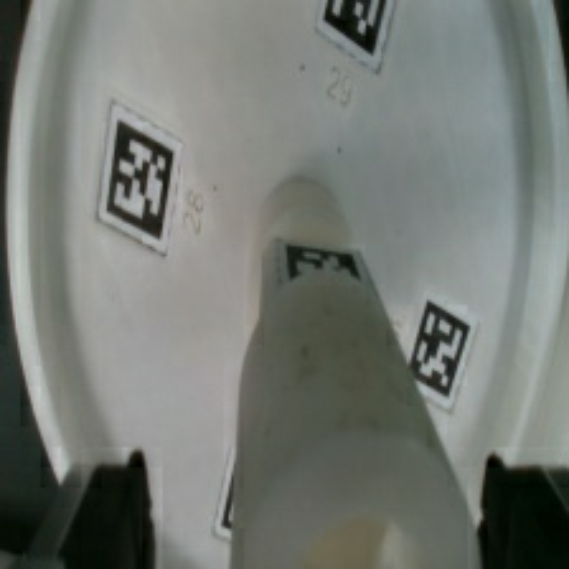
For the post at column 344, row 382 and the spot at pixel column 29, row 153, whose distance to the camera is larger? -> The spot at pixel column 29, row 153
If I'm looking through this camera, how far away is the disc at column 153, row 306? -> 0.156 metres
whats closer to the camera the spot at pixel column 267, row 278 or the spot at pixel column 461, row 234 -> The spot at pixel column 267, row 278
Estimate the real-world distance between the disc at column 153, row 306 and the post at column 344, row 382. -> 0.107 metres
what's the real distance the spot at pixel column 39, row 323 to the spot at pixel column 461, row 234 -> 0.162 metres
